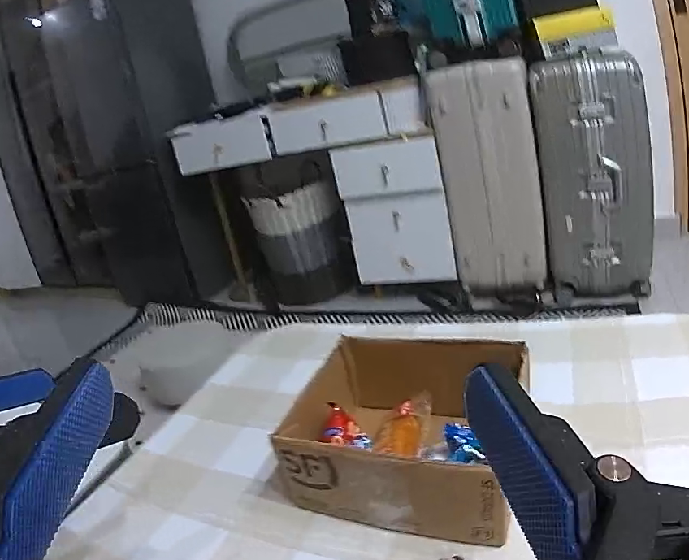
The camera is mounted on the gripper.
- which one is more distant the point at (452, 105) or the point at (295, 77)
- The point at (295, 77).
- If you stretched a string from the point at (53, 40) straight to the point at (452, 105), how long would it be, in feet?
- About 6.4 feet.
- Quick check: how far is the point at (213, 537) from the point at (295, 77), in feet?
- About 6.7 feet.
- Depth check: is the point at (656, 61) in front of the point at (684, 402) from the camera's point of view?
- No.
